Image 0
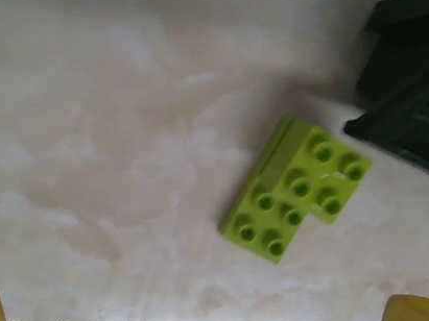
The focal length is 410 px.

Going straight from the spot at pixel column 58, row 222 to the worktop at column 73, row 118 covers 4.7 centimeters.
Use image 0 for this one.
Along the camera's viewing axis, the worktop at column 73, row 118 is 17.2 centimeters out.
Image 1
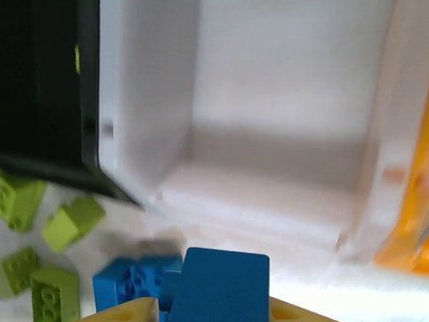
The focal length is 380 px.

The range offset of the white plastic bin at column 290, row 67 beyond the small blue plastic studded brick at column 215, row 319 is 13.6 centimeters.
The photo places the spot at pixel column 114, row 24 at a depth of 15.6 centimeters.
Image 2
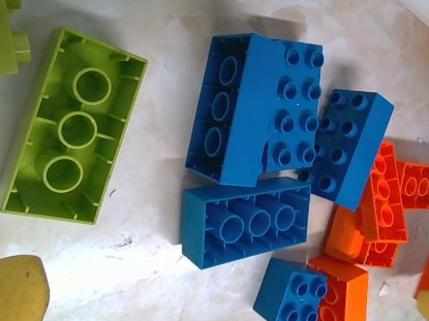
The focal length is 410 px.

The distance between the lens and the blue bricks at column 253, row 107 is 17.0 centimeters.
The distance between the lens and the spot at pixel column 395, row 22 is 25.4 centimeters.
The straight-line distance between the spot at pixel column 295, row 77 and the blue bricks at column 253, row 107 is 3.7 centimeters.
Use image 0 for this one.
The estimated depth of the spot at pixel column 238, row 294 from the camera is 20.3 centimeters.
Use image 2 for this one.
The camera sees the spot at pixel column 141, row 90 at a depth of 17.6 centimeters.
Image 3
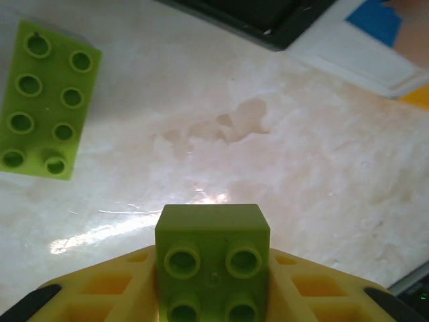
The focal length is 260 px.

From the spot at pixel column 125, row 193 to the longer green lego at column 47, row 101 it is 6.4 centimeters.
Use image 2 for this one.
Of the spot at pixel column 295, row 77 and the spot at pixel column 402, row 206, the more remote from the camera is the spot at pixel column 402, row 206.
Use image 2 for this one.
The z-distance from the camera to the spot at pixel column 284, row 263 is 23.1 centimeters.
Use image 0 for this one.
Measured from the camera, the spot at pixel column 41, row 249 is 17.7 centimeters away.
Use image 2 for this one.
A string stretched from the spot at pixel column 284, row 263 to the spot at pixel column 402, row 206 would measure 8.4 centimeters.
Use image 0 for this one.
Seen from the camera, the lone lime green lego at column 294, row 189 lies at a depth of 16.6 centimeters.
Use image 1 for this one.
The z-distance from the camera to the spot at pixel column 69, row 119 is 26.0 centimeters.
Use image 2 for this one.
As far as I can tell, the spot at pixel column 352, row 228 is 24.4 centimeters from the camera.
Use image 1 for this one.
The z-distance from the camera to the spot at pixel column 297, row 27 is 19.9 centimeters.
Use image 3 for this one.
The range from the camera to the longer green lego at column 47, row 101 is 11.2 centimeters.
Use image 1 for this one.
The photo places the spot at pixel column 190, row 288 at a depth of 7.6 centimeters.
